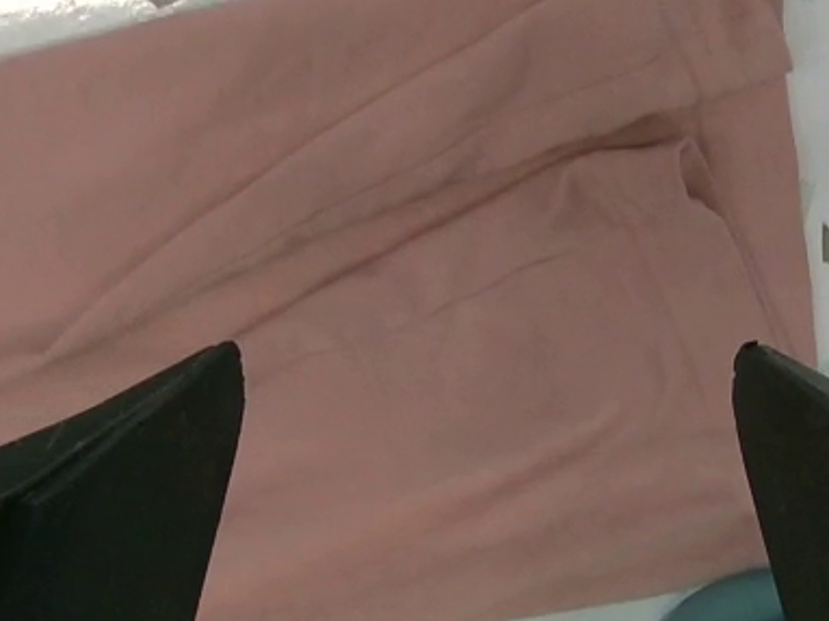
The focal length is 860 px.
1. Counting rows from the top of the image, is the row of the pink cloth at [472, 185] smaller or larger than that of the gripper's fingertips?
smaller
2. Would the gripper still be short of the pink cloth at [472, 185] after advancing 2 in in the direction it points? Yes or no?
yes
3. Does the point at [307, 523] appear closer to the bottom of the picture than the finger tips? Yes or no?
yes
